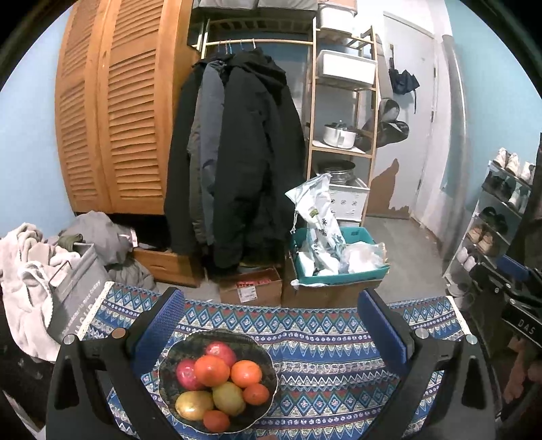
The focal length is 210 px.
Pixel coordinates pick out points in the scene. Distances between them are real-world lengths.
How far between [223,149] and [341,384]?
0.684 metres

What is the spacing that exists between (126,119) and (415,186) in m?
2.213

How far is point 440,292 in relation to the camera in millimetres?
972

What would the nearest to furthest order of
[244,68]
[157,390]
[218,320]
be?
[157,390] < [218,320] < [244,68]

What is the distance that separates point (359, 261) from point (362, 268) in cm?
3.0

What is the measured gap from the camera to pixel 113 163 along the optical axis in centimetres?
65.2

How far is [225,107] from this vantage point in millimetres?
542

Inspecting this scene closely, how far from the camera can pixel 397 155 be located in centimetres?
148.7

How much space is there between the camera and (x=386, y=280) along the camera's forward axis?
109.5 centimetres

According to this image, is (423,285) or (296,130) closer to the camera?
(296,130)

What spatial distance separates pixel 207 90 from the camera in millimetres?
536

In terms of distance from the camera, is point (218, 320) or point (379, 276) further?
point (379, 276)

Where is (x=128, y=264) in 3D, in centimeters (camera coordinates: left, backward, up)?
(67.9, -82.6, -17.3)

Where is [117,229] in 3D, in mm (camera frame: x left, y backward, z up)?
(756, -828, -5)

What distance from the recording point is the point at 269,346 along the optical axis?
16.55 inches

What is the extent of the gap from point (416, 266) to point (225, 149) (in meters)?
1.427

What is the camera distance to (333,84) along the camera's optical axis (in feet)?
2.515

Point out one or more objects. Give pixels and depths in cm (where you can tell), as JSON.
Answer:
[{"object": "dark glass bowl", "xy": [168, 363]}, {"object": "shoe rack", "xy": [497, 216]}, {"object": "patterned blue tablecloth", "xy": [322, 341], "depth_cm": 43.2}]
